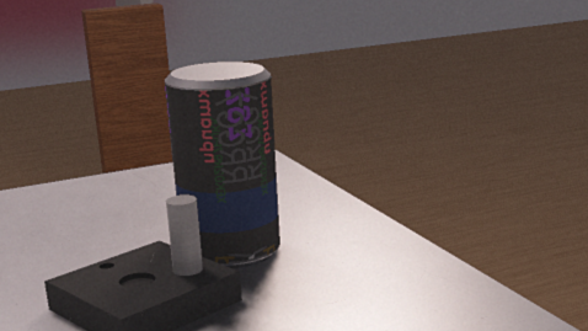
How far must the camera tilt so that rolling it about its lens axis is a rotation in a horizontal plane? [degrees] 73°
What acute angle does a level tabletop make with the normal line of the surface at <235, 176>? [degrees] 0°
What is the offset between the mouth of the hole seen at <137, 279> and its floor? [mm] 4mm
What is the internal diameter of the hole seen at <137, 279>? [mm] 21mm
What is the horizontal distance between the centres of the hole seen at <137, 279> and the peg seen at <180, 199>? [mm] 30mm
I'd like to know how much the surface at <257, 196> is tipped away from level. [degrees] 90°
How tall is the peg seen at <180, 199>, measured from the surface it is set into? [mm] 44mm
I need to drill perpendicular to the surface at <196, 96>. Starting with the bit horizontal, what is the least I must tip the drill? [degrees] 0°
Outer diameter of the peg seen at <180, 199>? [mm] 17mm
